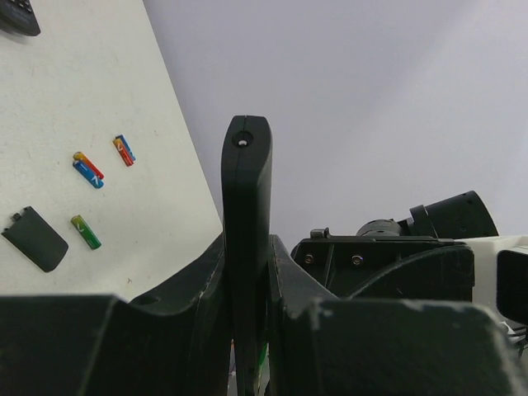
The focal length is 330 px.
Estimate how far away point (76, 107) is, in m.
0.420
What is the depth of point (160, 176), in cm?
58.7
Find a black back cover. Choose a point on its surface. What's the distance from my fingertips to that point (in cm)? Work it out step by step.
Where the fingertips would meet: pixel (251, 239), depth: about 14.9 cm
Black back cover: pixel (35, 249), depth: about 29.5 cm
Forward = object depth - fingertip depth = 29.5 - 14.9 = 14.6 cm
Right of the fingertips: about -20.4 cm
Down from the fingertips: about 2.7 cm
Distance = sqrt(forward^2 + right^2 + down^2) = sqrt(14.6^2 + (-20.4)^2 + 2.7^2) = 25.2 cm
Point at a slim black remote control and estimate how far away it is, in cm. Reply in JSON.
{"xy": [246, 181], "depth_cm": 7.9}
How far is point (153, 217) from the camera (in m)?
0.520
